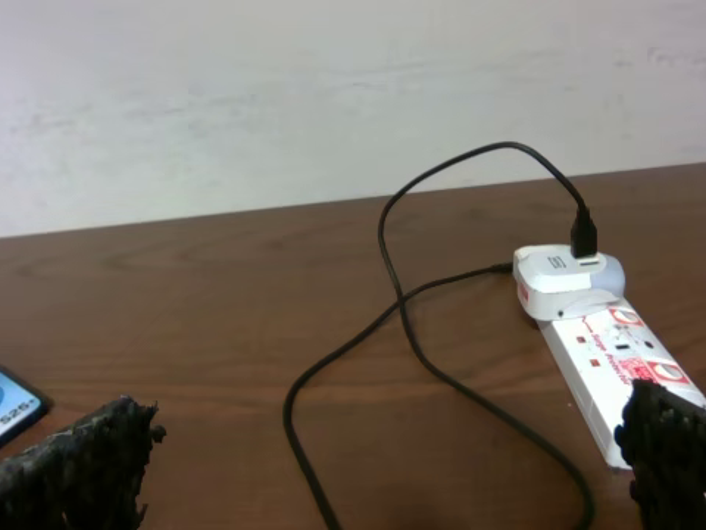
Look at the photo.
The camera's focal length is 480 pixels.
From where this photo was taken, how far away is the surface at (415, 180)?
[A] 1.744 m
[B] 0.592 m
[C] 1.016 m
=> B
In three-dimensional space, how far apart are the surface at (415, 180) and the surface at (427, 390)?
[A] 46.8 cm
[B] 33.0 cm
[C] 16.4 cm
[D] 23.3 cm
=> B
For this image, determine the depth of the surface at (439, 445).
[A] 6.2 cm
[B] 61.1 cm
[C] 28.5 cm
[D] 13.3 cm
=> C
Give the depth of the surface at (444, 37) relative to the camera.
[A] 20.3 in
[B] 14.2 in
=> A
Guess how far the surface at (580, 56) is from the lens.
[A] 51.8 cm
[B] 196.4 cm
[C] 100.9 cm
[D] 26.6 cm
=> A
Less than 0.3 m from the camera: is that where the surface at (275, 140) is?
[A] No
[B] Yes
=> A
